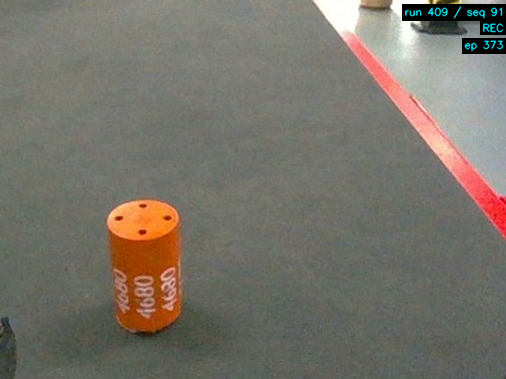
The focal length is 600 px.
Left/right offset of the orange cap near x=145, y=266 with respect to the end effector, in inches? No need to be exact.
2 left
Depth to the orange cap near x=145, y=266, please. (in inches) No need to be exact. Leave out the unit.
14
